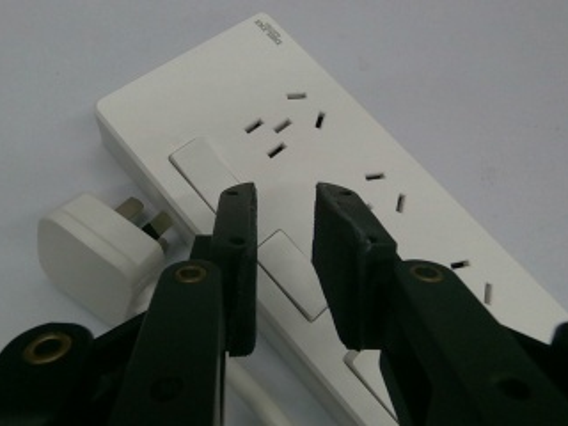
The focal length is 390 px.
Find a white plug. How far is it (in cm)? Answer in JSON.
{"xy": [100, 254], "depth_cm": 10.6}
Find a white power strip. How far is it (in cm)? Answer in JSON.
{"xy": [238, 114], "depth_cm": 14.4}
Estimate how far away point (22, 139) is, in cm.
15.2
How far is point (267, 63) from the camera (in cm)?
15.4
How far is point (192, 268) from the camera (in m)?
0.073
